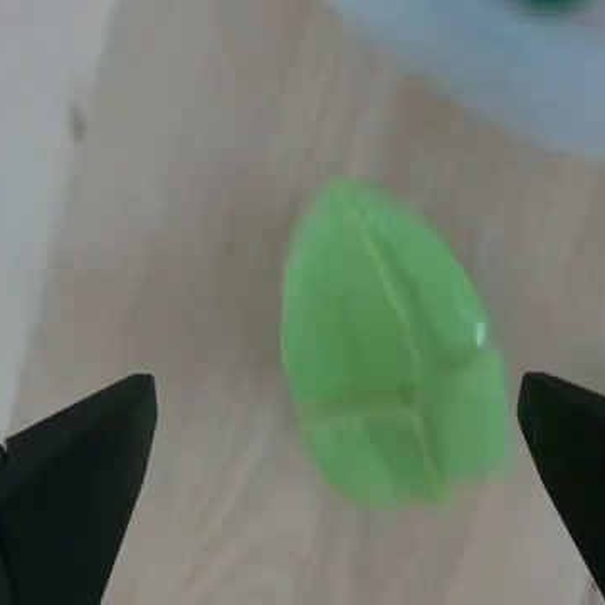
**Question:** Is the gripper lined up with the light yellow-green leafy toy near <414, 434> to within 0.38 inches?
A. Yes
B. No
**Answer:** B.

